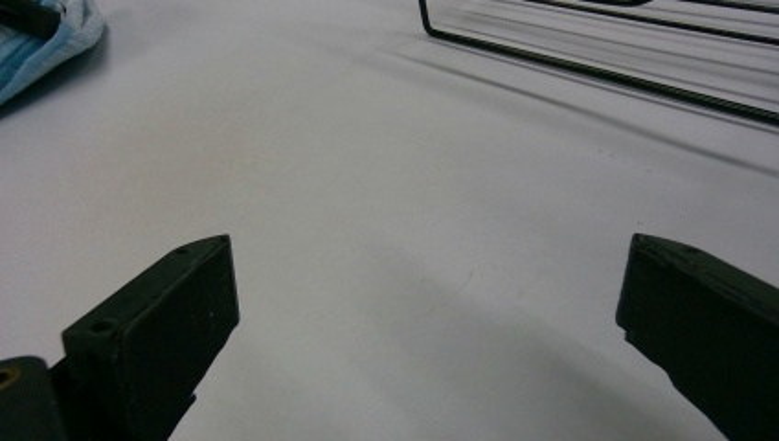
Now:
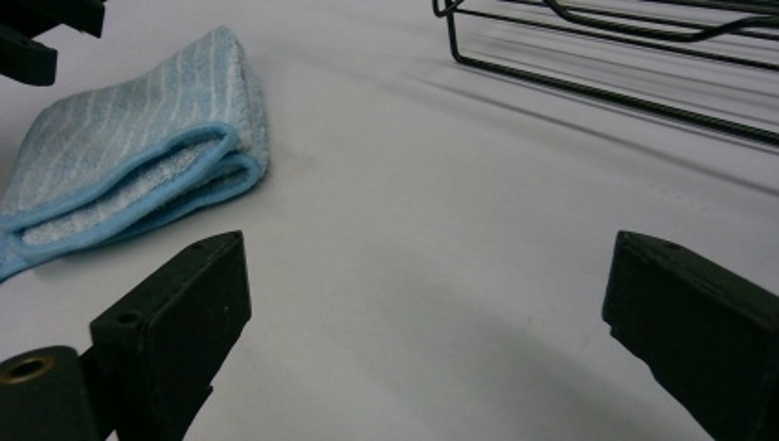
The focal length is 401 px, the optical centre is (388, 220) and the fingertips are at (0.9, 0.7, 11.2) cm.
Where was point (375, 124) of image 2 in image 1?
[345, 95]
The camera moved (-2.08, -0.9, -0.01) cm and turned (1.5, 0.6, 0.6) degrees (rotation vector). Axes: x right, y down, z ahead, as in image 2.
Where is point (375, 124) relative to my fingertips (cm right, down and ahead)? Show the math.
Match in image 1: (345, 95)
Lens distortion: small
With the camera's turn undone = (345, 95) rotated by (-1.5, -0.6, -0.6) degrees = (340, 107)
Parallax in x = 340 - 375 = -35 px
Pixels from centre = 340 - 388 = -48 px
Depth = (focal length * move right - pixels from centre * move ahead) / parallax = (401 * (-2.08) - (-48) * (-0.01)) / (-35) = (-834.08 - 0.48) / (-35) = -834.56 / (-35) = 23.8 cm
Right of the camera = (x - centre x) * depth / focal length = (375 - 388) * 23.8 / 401 = -0.8 cm
Down from the camera = (y - centre y) * depth / focal length = (124 - 220) * 23.8 / 401 = -5.7 cm
From the fingertips = (right, down, depth) - fingertips = (-0.8, -5.7, 23.8) - (0.9, 0.7, 11.2) = (-1.7, -6.4, 12.6) cm
Between the fingers? no
